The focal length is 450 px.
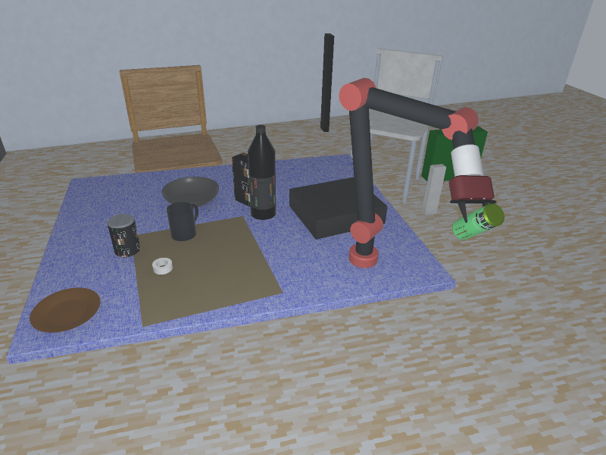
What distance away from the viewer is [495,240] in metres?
2.593

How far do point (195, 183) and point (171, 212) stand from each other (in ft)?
0.936

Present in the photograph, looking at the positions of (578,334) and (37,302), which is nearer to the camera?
(37,302)

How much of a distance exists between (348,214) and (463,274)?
1170mm

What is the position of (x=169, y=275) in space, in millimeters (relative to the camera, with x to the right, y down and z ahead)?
(-374, 135, 1253)

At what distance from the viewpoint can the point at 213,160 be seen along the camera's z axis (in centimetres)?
234.3

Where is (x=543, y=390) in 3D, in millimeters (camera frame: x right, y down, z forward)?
(931, 632, 1734)

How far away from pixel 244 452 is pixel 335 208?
2.851 ft

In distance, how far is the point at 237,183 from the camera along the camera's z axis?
5.147 feet

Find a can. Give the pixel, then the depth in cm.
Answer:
(123, 235), 127.4 cm

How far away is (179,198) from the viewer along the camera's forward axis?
1.613 meters

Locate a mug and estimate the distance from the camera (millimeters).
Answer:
[183,222], 1360 millimeters

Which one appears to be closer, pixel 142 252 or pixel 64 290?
pixel 64 290

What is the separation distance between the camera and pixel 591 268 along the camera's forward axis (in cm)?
239.5

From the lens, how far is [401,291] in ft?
4.017

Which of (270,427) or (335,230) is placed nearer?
(335,230)

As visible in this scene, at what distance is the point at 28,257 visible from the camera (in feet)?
7.764

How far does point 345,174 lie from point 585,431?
50.36 inches

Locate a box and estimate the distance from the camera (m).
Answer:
(329, 207), 1.454 m

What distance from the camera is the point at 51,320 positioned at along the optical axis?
43.22 inches
